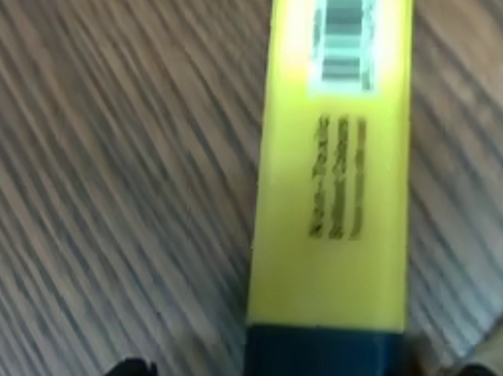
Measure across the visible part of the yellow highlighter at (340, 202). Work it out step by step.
Real span ≈ 2.3 cm
Edges: (258, 199), (405, 205)
Apparent span = √((405 − 258)² + (205 − 199)²) = 147 px
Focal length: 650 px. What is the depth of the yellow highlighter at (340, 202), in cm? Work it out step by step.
Depth = focal length × real span / apparent span = 650 × 2.3 / 147 = 10.2 cm
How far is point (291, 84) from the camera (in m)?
0.108
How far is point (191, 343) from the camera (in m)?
0.118
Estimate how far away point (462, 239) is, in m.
0.119
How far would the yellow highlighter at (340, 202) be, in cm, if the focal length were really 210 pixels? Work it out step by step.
Depth = focal length × real span / apparent span = 210 × 2.3 / 147 = 3.3 cm
